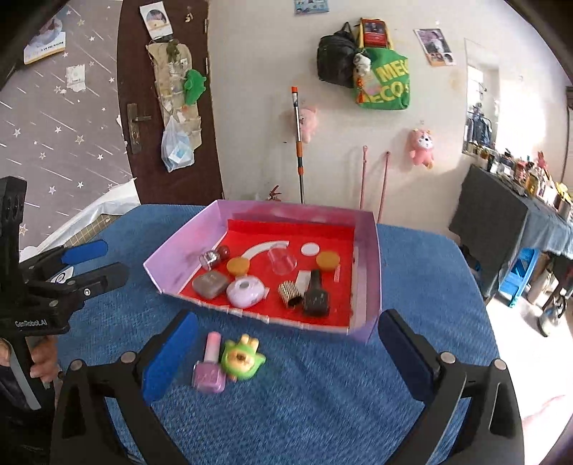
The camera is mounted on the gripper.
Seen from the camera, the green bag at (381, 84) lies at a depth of 84.5cm.
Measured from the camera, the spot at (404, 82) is 80.4cm away.
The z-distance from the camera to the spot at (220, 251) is 37.2cm.
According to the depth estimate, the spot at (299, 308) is 29.3cm from the camera.
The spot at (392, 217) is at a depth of 144.9cm.
